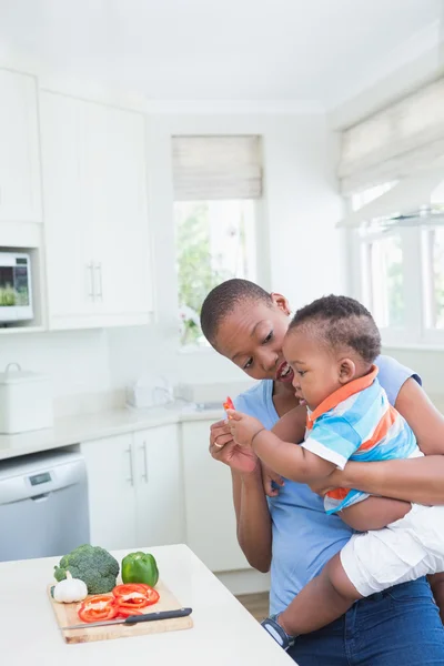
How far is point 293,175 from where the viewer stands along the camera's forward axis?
16.1ft

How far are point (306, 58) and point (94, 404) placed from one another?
2132 millimetres

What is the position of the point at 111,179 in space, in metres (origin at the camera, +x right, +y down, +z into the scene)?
(-0.54, -0.75, 4.00)

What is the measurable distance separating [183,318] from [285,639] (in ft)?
10.7

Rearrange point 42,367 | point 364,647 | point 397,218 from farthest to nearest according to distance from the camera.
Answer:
point 42,367
point 397,218
point 364,647

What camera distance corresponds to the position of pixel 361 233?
495cm

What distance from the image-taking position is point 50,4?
3.28 metres

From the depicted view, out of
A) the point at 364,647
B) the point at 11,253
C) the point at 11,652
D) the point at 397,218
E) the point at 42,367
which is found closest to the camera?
the point at 11,652

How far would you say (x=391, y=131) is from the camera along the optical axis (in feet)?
14.0

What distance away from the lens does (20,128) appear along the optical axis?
3.60 meters

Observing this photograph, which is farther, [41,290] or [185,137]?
[185,137]

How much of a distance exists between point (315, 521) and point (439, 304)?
278 cm

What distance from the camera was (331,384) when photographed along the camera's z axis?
1526 millimetres

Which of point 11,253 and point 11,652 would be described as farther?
point 11,253

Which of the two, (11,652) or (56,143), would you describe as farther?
(56,143)

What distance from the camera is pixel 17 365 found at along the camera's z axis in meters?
4.08

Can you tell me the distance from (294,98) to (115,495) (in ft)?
8.40

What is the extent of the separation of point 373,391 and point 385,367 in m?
0.15

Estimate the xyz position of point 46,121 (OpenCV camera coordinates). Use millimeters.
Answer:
(-797, -958, 3711)

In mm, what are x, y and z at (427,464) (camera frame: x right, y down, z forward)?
(376, 240, 1496)

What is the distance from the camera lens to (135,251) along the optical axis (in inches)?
162

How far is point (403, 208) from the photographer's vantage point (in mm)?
2912

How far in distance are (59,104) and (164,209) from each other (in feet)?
3.53
